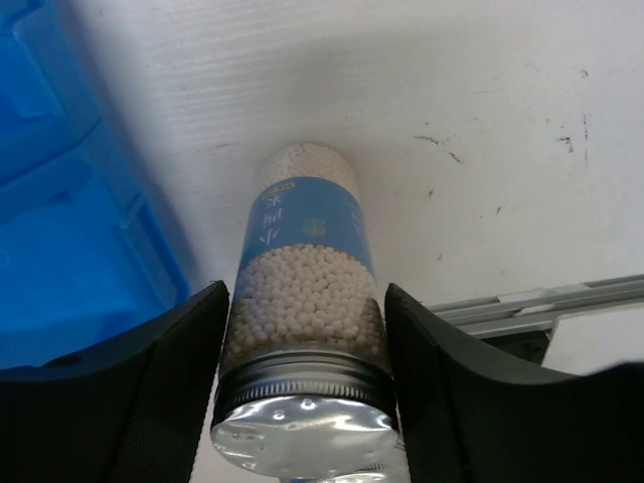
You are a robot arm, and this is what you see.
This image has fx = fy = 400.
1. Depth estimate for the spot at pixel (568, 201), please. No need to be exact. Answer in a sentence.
From the viewpoint of this photo, the spot at pixel (568, 201) is 263 millimetres away.
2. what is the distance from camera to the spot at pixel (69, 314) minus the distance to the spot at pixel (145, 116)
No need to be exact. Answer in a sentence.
Behind the spot at pixel (145, 116), at a greater camera distance, sits the spot at pixel (69, 314), by 73 millimetres.
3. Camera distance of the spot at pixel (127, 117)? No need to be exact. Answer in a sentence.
The spot at pixel (127, 117) appears at a camera distance of 200 millimetres.
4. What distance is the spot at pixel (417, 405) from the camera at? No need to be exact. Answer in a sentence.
The spot at pixel (417, 405) has a depth from the camera of 101 millimetres.
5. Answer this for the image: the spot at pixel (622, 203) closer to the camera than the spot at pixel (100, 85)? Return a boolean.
False
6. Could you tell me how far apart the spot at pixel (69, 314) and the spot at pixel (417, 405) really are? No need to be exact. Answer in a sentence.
The estimated distance from the spot at pixel (417, 405) to the spot at pixel (69, 314) is 266 millimetres.
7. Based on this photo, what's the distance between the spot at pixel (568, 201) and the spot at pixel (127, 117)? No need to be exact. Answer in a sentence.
Measured in 3D, the distance from the spot at pixel (568, 201) to the spot at pixel (127, 117) is 275 millimetres.
